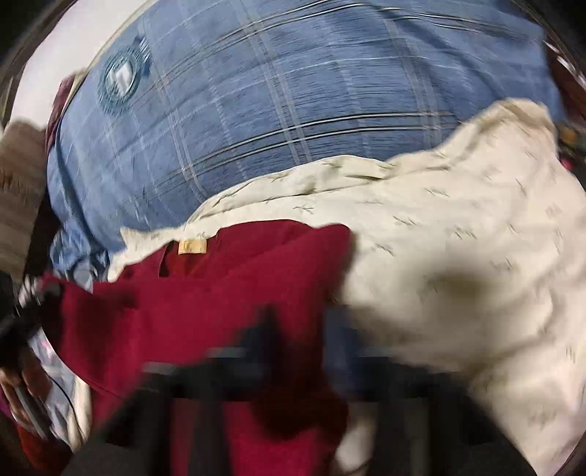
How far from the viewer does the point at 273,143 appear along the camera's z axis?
243 mm

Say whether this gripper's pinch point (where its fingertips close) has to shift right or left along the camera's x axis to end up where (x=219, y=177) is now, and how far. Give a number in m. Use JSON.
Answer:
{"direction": "left", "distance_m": 0.104}

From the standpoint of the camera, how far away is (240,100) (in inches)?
8.70

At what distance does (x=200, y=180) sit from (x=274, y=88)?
160 millimetres

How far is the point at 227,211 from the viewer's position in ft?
0.943

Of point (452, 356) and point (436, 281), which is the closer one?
point (452, 356)

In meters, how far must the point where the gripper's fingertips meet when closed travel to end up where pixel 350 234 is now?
0.089

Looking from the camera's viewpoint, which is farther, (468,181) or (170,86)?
(170,86)

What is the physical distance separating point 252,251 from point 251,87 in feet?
0.633

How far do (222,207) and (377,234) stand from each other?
203 millimetres

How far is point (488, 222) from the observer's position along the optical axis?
5.23 inches

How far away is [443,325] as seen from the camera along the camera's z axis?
4.48 inches

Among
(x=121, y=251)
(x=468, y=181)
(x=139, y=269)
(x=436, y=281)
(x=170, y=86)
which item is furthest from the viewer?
(x=121, y=251)

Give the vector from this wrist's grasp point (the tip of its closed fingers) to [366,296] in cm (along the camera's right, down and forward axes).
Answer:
(4.9, -0.5, 2.3)

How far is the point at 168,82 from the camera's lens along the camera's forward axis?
0.214 meters

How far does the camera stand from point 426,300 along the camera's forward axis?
0.424 feet

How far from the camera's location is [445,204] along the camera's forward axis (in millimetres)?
168

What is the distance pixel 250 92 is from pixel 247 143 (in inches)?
2.60

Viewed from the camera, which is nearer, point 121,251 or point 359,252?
point 359,252

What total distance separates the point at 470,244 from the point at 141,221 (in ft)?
1.555

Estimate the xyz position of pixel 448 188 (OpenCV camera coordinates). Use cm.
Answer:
(15.0, -6.3, 17.8)

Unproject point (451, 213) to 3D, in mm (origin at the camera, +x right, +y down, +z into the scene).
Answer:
(132, -32, 157)

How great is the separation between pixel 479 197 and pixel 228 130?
0.937 ft

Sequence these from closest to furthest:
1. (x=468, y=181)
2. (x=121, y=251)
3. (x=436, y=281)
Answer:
(x=436, y=281) < (x=468, y=181) < (x=121, y=251)

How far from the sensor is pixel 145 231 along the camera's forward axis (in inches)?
14.12

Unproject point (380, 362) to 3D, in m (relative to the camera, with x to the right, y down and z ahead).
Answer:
(0.031, 0.041, 0.073)

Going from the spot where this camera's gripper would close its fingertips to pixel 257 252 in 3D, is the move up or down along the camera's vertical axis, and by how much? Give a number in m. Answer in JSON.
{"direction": "up", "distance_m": 0.035}
